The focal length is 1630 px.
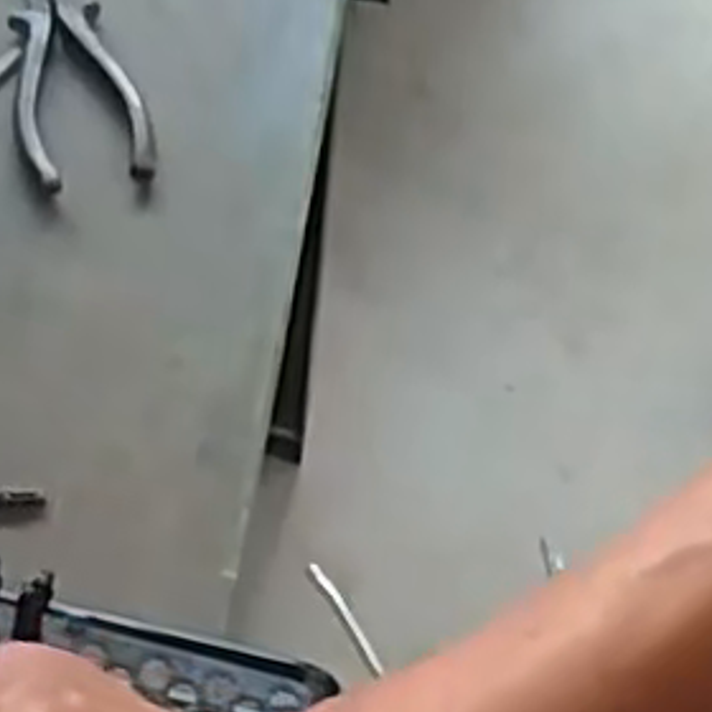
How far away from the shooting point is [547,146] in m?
1.344

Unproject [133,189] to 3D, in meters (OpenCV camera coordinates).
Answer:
(-0.085, -0.064, 0.624)

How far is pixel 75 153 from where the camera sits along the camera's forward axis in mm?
630

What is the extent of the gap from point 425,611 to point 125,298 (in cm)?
54.1

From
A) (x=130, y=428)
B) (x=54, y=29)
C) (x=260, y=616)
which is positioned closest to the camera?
(x=130, y=428)

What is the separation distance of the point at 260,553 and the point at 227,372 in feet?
1.709

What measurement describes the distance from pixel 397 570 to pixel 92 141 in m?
0.540

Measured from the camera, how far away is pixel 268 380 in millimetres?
579

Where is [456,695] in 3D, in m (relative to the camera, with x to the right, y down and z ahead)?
(0.021, 0.070, 0.335)

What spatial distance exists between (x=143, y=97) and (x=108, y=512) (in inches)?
7.17

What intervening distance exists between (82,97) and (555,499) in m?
0.597

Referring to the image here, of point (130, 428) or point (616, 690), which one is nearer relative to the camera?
point (616, 690)

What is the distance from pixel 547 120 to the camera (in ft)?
4.462

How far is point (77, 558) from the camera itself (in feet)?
1.756

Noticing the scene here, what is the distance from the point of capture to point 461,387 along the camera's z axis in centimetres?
120.6

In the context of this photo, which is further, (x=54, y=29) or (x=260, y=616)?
(x=260, y=616)

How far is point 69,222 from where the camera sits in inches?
24.32

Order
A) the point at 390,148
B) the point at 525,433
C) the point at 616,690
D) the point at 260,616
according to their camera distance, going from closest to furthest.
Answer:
1. the point at 616,690
2. the point at 260,616
3. the point at 525,433
4. the point at 390,148

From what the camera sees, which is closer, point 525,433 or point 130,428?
point 130,428

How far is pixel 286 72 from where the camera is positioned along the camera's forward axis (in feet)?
2.184

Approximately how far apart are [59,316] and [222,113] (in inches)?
4.44

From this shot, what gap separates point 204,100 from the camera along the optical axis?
65.4cm

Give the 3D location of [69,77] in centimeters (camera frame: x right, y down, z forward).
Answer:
(-11.5, -11.2, 65.9)
